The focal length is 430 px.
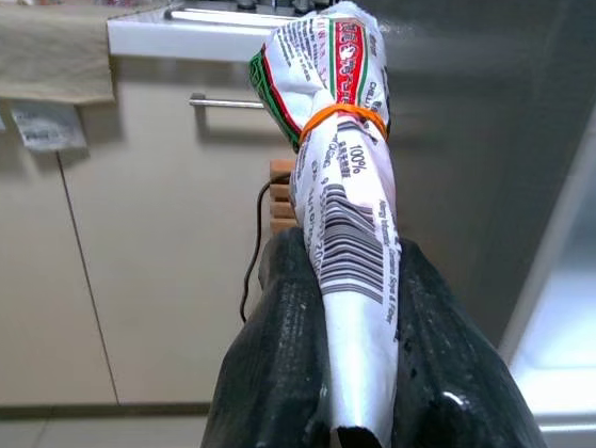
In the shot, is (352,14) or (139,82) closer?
(352,14)

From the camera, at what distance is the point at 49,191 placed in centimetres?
60.9

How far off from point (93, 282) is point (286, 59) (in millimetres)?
669

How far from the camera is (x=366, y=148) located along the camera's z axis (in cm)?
9.2

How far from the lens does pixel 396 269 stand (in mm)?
70

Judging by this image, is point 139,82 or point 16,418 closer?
point 139,82

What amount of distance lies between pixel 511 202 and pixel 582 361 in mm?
165

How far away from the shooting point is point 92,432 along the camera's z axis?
2.939ft

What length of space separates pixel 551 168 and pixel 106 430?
1.003 meters

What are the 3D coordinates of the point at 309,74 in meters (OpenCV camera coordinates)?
(0.003, -0.042, 0.120)

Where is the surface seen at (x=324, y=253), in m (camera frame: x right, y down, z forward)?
(0.004, 0.005, 0.071)

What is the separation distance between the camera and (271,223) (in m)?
0.469

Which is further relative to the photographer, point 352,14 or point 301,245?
point 352,14

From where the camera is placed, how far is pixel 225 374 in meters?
0.061

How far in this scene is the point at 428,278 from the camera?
6.9 centimetres

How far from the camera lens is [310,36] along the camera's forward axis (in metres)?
0.126

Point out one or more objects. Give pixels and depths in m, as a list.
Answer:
- rolled printed packet (340, 185): 0.080 m

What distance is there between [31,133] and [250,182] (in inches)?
10.84
